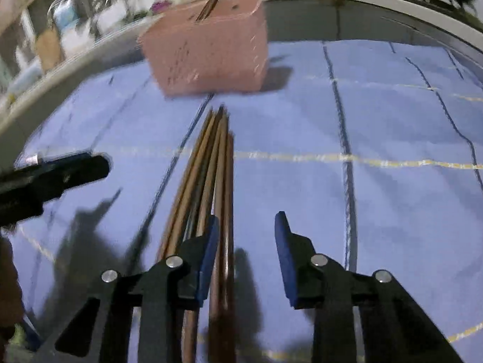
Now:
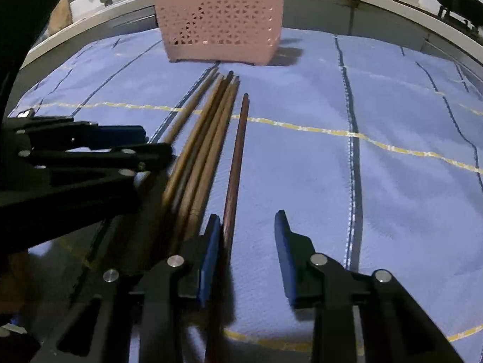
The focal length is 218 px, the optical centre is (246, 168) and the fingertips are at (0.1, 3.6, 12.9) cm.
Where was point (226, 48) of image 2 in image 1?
[216, 81]
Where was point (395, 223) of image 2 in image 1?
[391, 238]
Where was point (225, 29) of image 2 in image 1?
[213, 63]
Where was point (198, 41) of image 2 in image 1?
[189, 77]
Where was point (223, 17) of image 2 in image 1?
[208, 51]
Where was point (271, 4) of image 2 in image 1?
[253, 32]
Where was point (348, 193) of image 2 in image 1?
[343, 219]
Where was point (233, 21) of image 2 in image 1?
[219, 54]
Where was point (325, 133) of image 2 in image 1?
[319, 161]
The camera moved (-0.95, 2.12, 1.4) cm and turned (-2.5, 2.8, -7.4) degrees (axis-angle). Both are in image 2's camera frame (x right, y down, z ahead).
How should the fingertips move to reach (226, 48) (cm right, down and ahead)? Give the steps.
Same point in image 1: (216, 81)
Lens distortion: too large to triangulate
Estimated depth ≈ 24.1 cm
Right of the camera ≈ -2.5 cm
Down from the camera ≈ -14.8 cm
From the fingertips = (right, down, depth) - fingertips = (-2.5, -14.8, 24.1) - (0.1, 3.6, 12.9) = (-2.6, -18.4, 11.2) cm
Between the fingers? no
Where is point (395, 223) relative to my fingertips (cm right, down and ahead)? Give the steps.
Same point in image 1: (391, 238)
Lens distortion: large, but it has little effect on this depth
Without the rotation = (391, 238) rotated by (2.5, -2.8, 7.4) degrees = (365, 242)
Shift in x = 365 - 395 = -30 px
Pixels from centre = 365 - 246 = 119 px
Depth = (focal length * move right - pixels from centre * move ahead) / shift = (218 * (-0.95) - 119 * 1.4) / (-30) = (-207.1 - 166.6) / (-30) = -373.7 / (-30) = 12.5 cm
Right of the camera ≈ 10.6 cm
Down from the camera ≈ 3.9 cm
From the fingertips = (right, down, depth) - fingertips = (10.6, 3.9, 12.5) - (0.1, 3.6, 12.9) = (10.5, 0.3, -0.4) cm
Between the fingers? no
